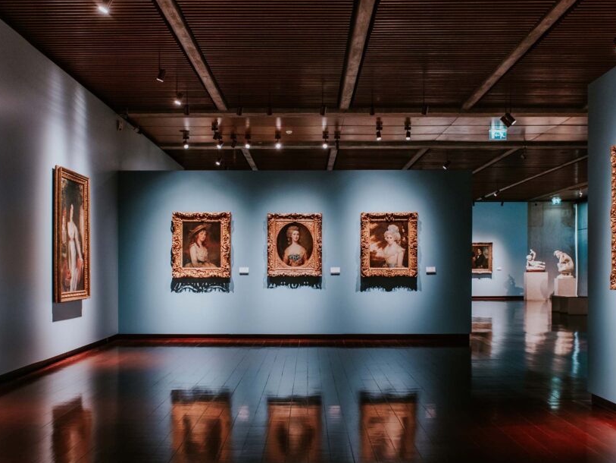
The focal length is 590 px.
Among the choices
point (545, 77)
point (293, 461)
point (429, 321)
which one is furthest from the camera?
point (429, 321)

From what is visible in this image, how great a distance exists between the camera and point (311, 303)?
13.9 m

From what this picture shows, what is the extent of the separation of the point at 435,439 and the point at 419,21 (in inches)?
225

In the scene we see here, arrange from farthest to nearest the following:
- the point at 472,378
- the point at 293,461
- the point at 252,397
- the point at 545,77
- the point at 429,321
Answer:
the point at 429,321 → the point at 545,77 → the point at 472,378 → the point at 252,397 → the point at 293,461

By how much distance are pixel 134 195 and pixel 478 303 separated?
1834 centimetres

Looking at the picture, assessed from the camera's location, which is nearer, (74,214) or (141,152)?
(74,214)

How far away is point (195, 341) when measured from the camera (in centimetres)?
1323

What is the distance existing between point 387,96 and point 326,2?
4.77 meters

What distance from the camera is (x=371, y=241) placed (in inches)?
547

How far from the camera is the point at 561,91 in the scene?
39.6 ft

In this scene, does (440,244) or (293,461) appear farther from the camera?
(440,244)

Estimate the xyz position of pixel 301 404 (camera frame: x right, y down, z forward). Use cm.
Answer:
(-8, 210, 721)

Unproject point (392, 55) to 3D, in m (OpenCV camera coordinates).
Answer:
(1.42, -2.95, 9.87)

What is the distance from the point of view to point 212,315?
1382 cm

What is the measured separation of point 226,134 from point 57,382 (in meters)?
8.58

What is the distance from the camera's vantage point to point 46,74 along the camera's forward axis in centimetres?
975

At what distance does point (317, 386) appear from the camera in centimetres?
834

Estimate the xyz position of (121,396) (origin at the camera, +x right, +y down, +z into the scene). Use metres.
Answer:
(-2.42, 2.14, 7.64)

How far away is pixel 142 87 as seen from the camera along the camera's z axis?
11.6 m

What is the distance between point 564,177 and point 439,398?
17707mm

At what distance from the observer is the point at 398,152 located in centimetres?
1798

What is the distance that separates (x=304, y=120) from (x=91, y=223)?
5438 mm

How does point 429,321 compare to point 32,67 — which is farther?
point 429,321
